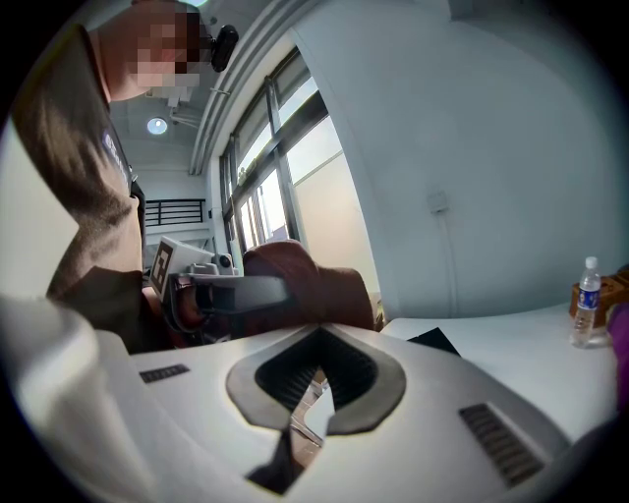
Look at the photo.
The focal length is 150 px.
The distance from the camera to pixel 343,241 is 1.22 m.
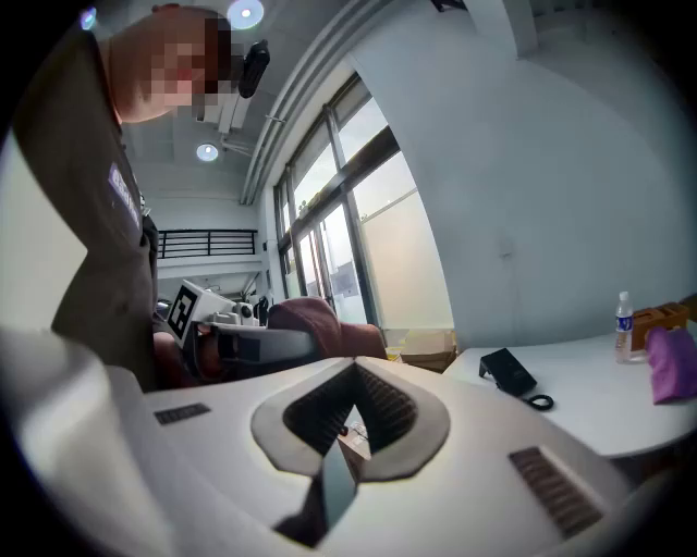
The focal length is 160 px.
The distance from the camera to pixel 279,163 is 3.09 m.
